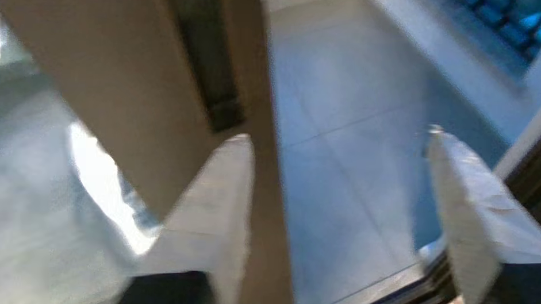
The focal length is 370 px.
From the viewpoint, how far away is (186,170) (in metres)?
0.20

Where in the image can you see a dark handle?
(207,58)

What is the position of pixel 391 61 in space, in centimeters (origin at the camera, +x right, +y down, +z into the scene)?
(55.7, -41.8, 169.4)

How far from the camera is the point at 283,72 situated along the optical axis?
168.3cm

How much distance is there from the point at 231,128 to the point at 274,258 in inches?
8.68

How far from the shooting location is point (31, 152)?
4.891ft

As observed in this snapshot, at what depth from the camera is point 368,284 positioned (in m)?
1.14

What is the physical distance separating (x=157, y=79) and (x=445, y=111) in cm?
157.6

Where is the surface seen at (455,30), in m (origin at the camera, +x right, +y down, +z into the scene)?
(0.730, -0.481, 1.430)

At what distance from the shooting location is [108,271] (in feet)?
3.99

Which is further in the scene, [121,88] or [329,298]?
[329,298]

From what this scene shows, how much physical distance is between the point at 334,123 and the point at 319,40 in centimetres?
50.4

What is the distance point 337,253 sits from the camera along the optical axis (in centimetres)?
120.6

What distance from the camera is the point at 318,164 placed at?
4.612 ft

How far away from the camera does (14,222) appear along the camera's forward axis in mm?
1329

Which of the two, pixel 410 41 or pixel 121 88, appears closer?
pixel 121 88

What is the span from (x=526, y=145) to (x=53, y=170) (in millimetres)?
1489

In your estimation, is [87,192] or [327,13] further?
[327,13]
